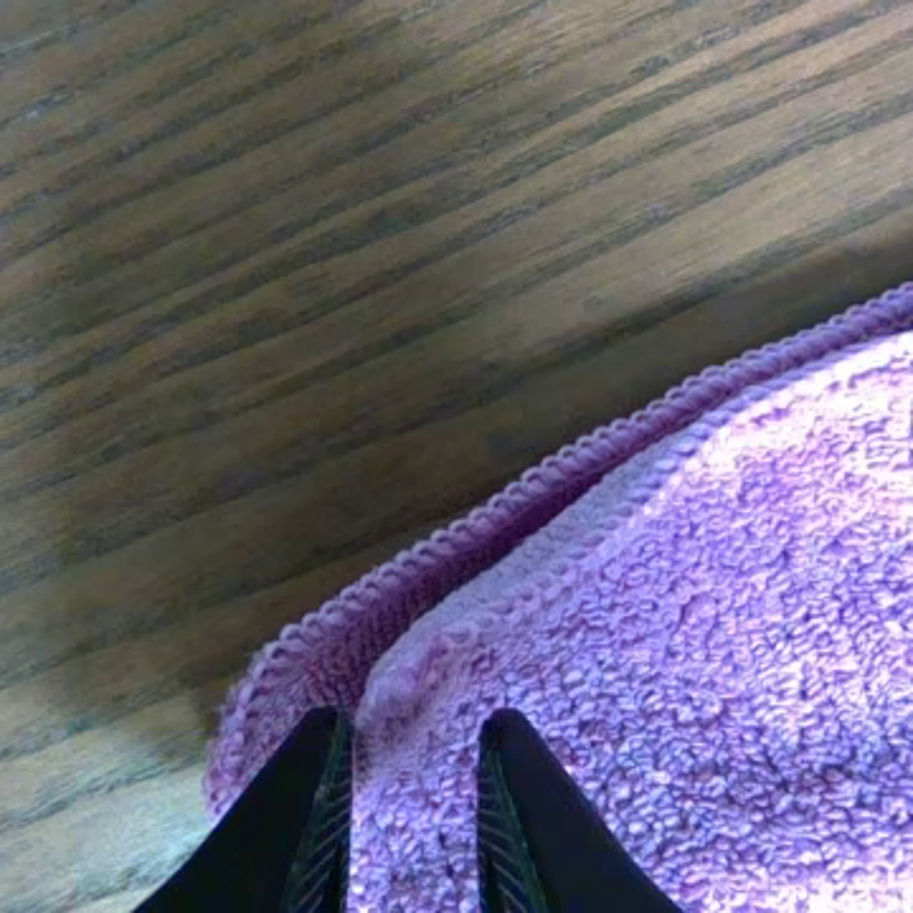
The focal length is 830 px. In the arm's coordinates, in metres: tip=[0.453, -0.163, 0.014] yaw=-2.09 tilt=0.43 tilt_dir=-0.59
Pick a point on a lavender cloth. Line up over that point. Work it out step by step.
Lavender cloth: at (825, 599)
Going straight down, the gripper lands at: (397, 721)
Offset right in the picture ≈ 0.056 m
Offset up in the picture ≈ 0.015 m
Picture right, in the arm's axes = (cos(yaw), sin(yaw)) = (cos(-2.09), sin(-2.09)) = (-0.496, -0.868)
Picture up, in the arm's axes = (-sin(yaw), cos(yaw)) = (0.868, -0.496)
Move = offset right × picture right + offset up × picture up = 0.056 × (-0.496, -0.868) + 0.015 × (0.868, -0.496) = (-0.015, -0.056) m
New position = tip + move = (0.453, -0.163) + (-0.015, -0.056) = (0.438, -0.219) m
Distance to move = √((-0.015)² + (-0.056)²) = 0.058 m
Lined up before the move (within 0.02 m)? 0.058 ≥ 0.02, so no
